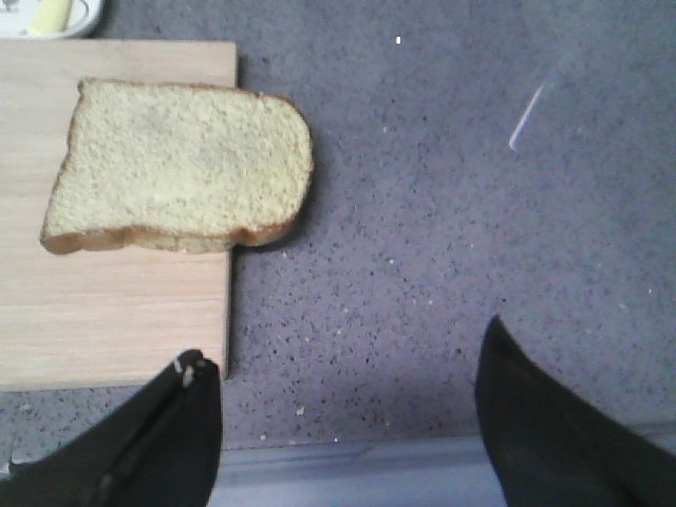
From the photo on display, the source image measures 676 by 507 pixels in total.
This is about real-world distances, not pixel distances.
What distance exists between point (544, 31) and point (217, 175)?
305 mm

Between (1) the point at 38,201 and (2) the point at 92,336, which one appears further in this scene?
(1) the point at 38,201

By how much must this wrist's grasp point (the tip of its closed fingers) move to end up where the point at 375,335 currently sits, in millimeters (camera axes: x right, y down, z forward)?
(20, 22, 181)

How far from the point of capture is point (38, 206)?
30.4 cm

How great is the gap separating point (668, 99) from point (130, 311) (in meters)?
0.41

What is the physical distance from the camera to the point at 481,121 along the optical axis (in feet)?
1.24

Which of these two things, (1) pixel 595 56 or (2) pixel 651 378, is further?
(1) pixel 595 56

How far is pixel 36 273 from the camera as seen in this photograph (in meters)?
0.28

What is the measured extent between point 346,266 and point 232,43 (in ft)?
0.60

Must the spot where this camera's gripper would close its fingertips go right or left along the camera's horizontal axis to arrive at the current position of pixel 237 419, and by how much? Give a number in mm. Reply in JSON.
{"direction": "left", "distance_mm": 53}

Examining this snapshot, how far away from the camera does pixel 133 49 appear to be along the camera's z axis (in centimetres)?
36.3

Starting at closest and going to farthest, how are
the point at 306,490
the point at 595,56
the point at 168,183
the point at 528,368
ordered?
the point at 528,368, the point at 306,490, the point at 168,183, the point at 595,56

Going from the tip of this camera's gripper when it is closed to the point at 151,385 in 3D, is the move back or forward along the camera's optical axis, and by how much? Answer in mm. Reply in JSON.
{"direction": "back", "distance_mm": 21}

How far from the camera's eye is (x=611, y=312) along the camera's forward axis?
317 mm

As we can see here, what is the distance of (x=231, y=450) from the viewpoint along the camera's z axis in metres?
0.26

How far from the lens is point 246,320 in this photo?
11.66 inches

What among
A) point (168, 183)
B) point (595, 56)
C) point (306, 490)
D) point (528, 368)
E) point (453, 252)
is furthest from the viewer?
point (595, 56)

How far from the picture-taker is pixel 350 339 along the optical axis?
11.64 inches

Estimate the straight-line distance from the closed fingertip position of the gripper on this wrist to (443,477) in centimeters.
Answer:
18.2

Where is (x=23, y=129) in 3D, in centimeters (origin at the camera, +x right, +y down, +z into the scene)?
(-19.4, -7.0, 32.7)

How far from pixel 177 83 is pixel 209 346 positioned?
0.556 ft

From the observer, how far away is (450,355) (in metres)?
0.30

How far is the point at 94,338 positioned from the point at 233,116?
15.1 cm

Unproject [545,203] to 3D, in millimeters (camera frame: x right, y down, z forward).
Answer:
(141, -25, 350)

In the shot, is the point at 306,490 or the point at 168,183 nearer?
the point at 306,490

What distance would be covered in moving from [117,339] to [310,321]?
0.10 metres

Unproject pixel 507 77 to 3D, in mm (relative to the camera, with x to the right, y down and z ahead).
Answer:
(133, -126, 402)
